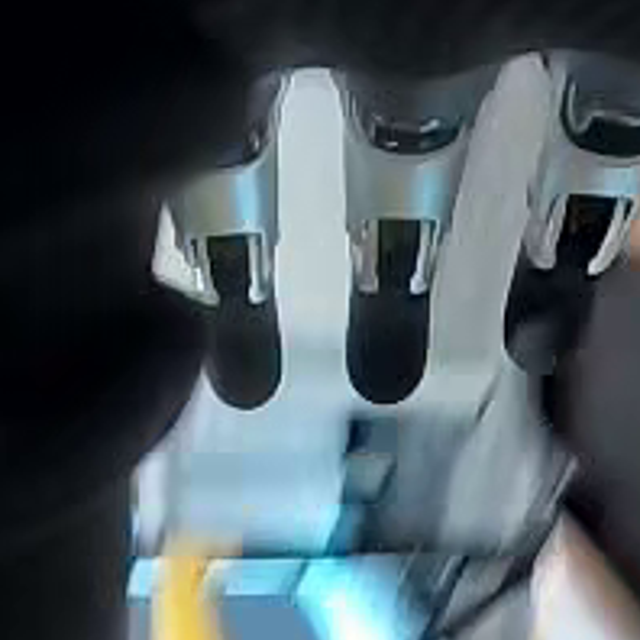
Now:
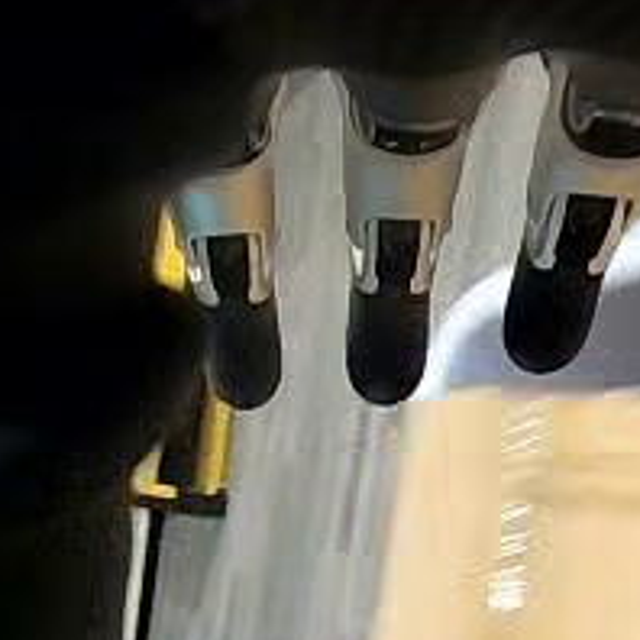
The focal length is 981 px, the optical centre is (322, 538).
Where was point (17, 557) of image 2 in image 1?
on the gripper
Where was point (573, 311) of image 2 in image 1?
on the gripper
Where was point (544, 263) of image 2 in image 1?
on the gripper
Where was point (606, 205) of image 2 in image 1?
on the gripper
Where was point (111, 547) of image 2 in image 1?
on the gripper
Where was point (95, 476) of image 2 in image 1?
on the gripper
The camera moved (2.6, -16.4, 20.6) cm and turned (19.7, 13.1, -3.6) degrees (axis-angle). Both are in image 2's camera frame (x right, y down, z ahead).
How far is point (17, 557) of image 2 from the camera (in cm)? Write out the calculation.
Same point in image 1: it moves with the camera, so can't triangulate
Depth ≈ 6.0 cm
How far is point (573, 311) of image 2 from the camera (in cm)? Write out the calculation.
Same point in image 1: it moves with the camera, so can't triangulate
Depth ≈ 15.8 cm
